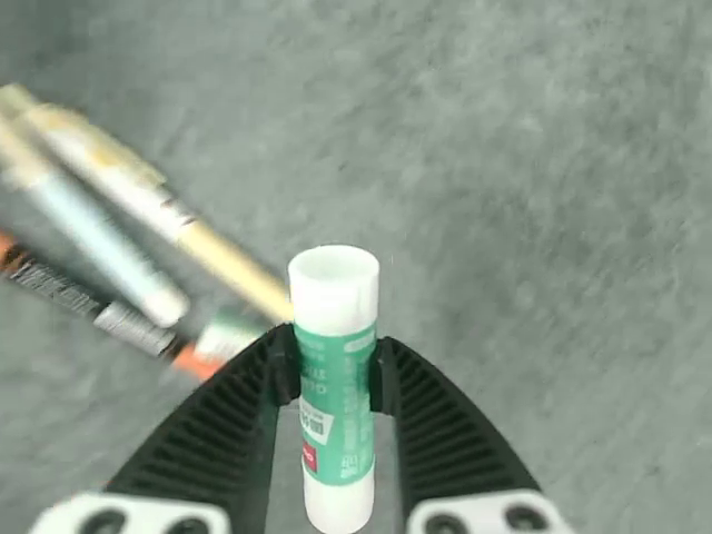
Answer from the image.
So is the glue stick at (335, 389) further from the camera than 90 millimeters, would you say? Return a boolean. True
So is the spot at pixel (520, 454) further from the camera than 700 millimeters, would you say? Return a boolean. False
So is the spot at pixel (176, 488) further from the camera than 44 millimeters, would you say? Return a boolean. True
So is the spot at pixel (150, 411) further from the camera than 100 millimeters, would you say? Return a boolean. True
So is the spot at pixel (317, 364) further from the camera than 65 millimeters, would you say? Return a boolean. True
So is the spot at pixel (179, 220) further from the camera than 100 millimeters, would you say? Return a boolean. True
